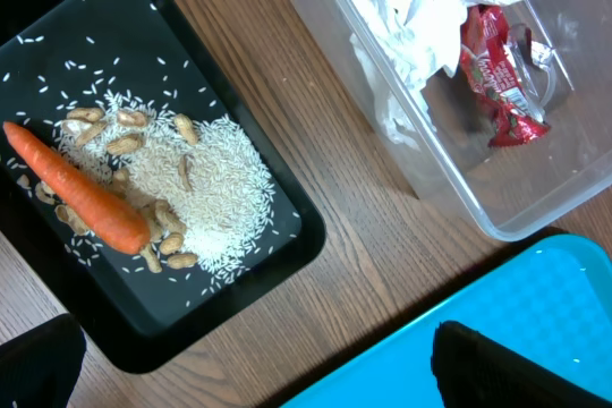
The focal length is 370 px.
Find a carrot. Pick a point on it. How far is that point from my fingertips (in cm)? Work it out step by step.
Where the fingertips would meet: pixel (256, 335), depth ≈ 9.5 cm
Carrot: pixel (116, 222), depth ≈ 26.2 cm
Forward = object depth - fingertip depth = 26.2 - 9.5 = 16.7 cm
Right of the fingertips ≈ -10.2 cm
Down from the fingertips ≈ -2.1 cm
Total distance = √(forward² + right² + down²) = √(16.7² + (-10.2)² + (-2.1)²) = 19.7 cm
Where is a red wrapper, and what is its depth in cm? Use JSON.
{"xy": [486, 66], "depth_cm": 25.3}
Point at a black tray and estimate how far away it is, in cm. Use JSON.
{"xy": [138, 340], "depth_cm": 30.4}
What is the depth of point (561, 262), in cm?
32.4
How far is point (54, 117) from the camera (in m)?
0.279
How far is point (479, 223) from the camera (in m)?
0.212
